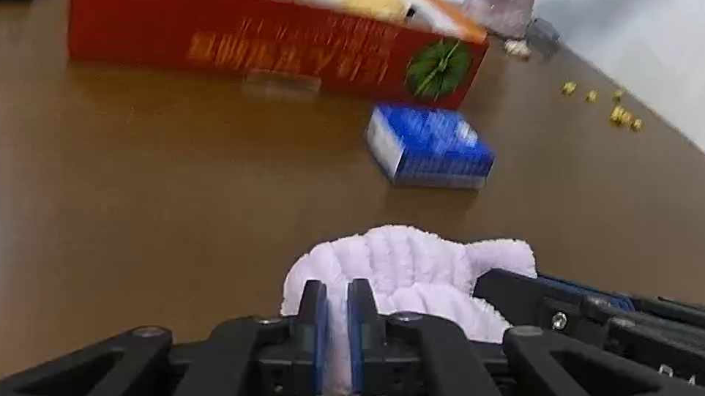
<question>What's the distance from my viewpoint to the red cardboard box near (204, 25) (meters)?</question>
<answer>0.358 m.</answer>
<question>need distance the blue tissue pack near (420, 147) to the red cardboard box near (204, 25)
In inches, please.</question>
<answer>6.6 in.</answer>
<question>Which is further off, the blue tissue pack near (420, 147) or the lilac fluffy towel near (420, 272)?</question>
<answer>The blue tissue pack.</answer>
